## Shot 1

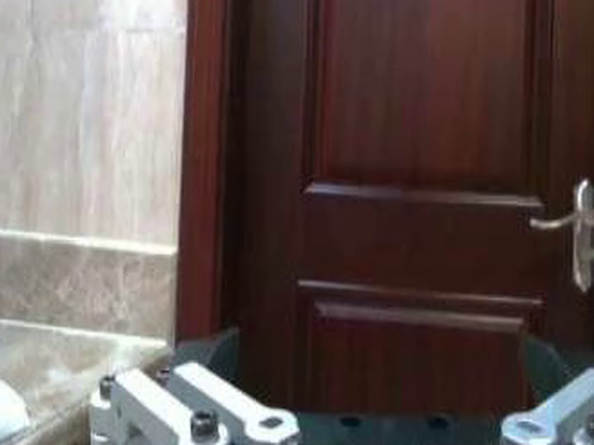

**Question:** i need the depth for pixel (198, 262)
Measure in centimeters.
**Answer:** 103.0 centimetres.

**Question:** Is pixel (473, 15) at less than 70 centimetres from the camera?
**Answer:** No.

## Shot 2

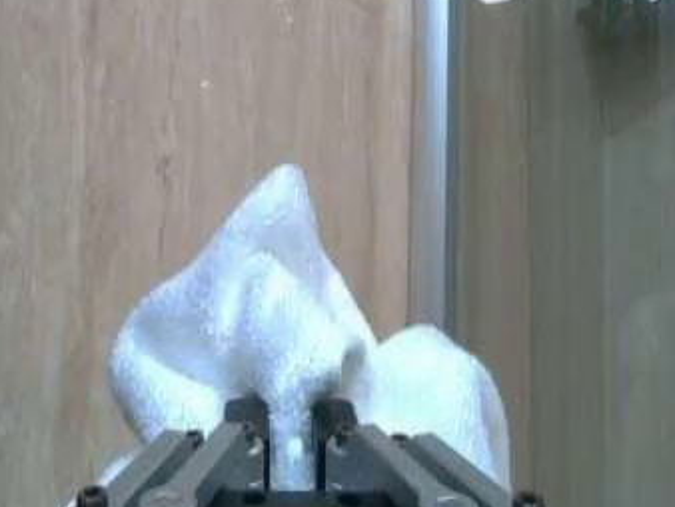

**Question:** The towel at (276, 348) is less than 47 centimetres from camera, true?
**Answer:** Yes.

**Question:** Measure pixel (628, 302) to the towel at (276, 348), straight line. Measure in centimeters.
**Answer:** 52.6 centimetres.

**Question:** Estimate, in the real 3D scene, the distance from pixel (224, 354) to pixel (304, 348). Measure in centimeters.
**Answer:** 2.6 centimetres.

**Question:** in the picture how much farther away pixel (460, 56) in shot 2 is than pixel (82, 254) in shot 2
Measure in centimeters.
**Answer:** 33.9 centimetres.

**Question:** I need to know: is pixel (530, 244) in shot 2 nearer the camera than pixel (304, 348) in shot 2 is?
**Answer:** No.

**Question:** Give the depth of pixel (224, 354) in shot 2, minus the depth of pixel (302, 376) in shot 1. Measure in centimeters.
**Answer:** -91.3 centimetres.

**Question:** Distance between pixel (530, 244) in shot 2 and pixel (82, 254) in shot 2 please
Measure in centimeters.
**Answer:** 46.2 centimetres.

